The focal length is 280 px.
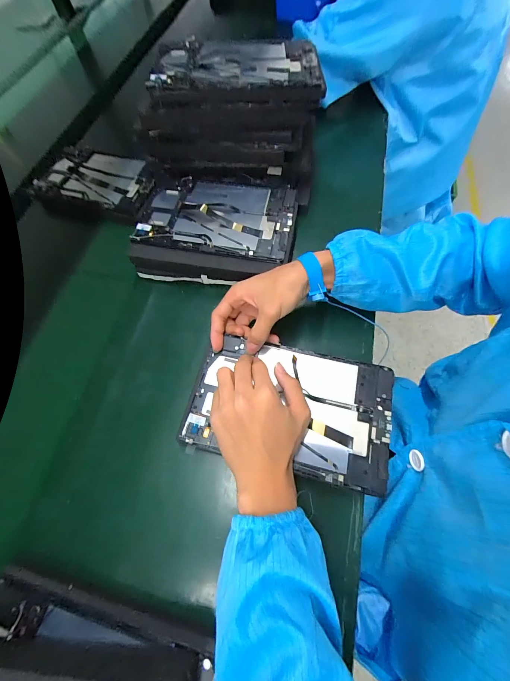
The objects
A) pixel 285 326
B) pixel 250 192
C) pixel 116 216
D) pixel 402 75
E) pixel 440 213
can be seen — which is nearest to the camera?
pixel 285 326

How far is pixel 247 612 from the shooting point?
0.684 feet

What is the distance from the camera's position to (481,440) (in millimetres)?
202

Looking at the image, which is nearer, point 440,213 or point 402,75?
point 402,75

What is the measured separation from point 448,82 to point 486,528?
802 millimetres

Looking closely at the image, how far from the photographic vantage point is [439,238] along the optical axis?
1.110ft

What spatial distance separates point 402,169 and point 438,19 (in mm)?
255

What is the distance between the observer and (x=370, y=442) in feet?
1.067

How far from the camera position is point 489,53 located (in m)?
0.540

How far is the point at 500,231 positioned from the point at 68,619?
0.614 metres

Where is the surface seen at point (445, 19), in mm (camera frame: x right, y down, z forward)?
(341, -574, 498)

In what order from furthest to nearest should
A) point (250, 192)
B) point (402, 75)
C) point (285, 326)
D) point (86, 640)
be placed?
1. point (402, 75)
2. point (250, 192)
3. point (285, 326)
4. point (86, 640)

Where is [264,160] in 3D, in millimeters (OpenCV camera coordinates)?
(15, -290, 447)

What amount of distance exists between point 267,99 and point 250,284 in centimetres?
26.8

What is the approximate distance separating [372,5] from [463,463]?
2.388 feet

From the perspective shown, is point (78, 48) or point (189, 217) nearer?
point (189, 217)

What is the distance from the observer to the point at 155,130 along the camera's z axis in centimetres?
41.2

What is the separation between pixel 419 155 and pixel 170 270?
2.239ft

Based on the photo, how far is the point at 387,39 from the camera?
509mm

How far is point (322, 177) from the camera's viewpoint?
620 mm

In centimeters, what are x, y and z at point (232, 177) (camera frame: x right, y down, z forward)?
(-3.9, -28.0, 47.8)

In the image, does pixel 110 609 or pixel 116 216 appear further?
pixel 116 216

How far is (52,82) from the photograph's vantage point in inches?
39.38
